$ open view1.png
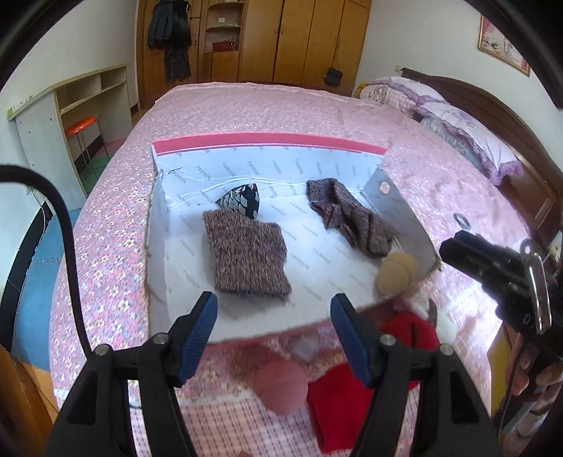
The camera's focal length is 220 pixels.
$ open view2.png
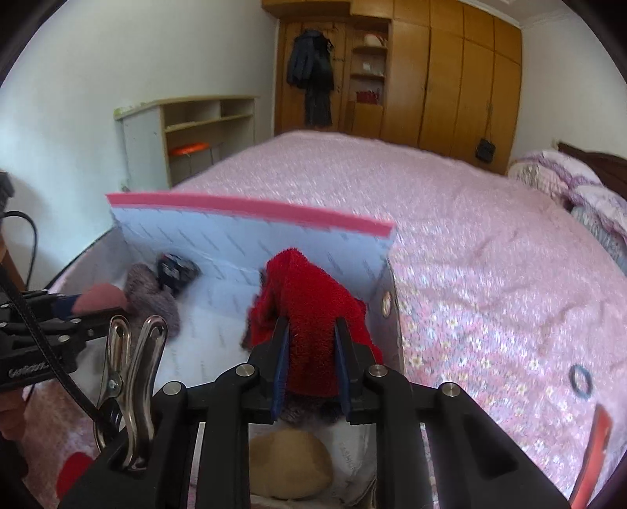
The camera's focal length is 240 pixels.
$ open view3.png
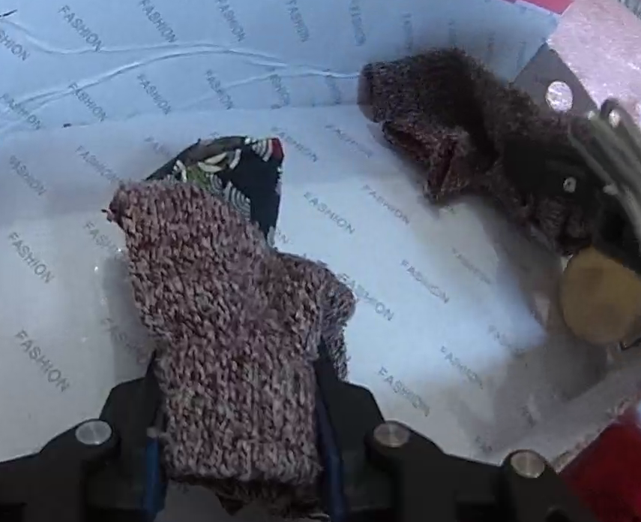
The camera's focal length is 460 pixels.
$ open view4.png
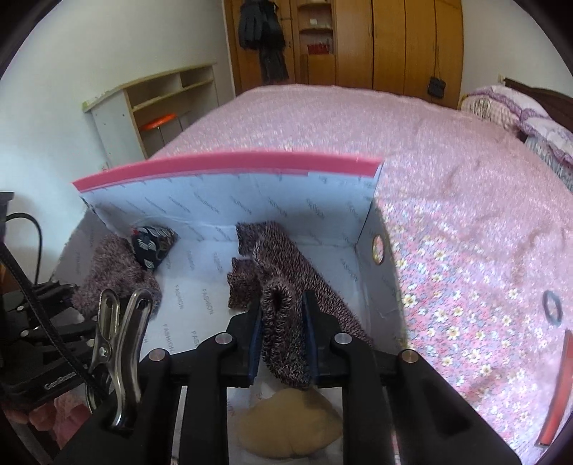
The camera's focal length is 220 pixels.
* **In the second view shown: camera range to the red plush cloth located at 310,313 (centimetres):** 11.4
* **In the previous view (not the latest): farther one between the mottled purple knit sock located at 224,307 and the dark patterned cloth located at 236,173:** dark patterned cloth
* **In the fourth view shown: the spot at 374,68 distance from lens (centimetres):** 170.0
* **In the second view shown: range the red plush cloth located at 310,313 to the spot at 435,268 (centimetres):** 18.3
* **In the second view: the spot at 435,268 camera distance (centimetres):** 23.9
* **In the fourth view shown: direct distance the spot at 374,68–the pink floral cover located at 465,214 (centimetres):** 245.5
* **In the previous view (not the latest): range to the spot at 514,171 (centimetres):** 16.9
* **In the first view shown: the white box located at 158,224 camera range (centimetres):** 17.6
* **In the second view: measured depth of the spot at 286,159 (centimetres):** 58.8
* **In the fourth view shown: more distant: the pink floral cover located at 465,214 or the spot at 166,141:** spot at 166,141
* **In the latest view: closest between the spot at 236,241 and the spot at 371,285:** spot at 371,285
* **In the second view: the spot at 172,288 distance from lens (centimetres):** 18.1
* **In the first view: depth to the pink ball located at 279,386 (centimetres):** 11.7
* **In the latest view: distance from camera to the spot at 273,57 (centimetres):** 213.2
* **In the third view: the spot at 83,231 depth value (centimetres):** 13.2
